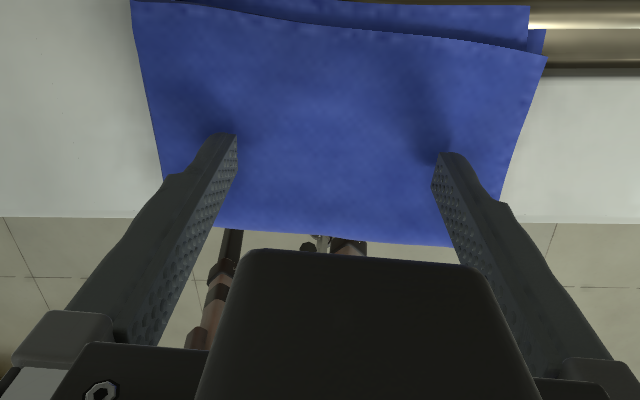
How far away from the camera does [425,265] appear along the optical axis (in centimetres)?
5.0

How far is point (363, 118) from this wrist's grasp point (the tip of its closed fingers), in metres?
0.021

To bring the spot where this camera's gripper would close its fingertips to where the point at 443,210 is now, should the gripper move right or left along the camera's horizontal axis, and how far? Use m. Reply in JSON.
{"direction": "right", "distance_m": 0.039}

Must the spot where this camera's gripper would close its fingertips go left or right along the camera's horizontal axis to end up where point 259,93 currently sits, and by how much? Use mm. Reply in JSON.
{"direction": "left", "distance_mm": 31}

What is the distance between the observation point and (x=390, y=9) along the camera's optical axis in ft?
0.505

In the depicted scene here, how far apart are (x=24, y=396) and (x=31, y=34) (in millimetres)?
164

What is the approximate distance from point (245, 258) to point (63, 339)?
1.78 inches

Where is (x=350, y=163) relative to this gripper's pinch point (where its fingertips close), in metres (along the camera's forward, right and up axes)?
(0.012, 0.007, 0.000)

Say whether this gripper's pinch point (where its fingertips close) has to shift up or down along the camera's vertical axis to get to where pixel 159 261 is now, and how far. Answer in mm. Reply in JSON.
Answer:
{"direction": "down", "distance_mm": 30}

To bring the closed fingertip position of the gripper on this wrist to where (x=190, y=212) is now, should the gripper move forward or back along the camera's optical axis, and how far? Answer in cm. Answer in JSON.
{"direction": "back", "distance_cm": 5.5}

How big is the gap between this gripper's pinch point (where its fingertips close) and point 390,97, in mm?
34

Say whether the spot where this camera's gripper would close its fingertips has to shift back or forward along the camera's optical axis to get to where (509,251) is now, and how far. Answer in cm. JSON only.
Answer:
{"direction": "back", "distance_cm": 6.0}

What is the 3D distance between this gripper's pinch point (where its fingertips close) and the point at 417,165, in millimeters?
38

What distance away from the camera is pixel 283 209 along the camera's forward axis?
18.9cm

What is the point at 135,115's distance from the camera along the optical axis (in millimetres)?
186

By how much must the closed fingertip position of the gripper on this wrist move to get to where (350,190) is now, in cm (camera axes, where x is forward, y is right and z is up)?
(1.8, 0.7, -1.2)

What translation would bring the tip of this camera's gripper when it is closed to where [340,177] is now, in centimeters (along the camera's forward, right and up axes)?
(1.6, 0.3, -0.6)

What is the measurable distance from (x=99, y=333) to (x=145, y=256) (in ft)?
0.078

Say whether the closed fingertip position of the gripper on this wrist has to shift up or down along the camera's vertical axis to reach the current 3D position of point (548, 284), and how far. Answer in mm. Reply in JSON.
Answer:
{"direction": "down", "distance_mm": 36}

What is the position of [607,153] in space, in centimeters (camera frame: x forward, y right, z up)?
(18.7, 13.2, 2.1)
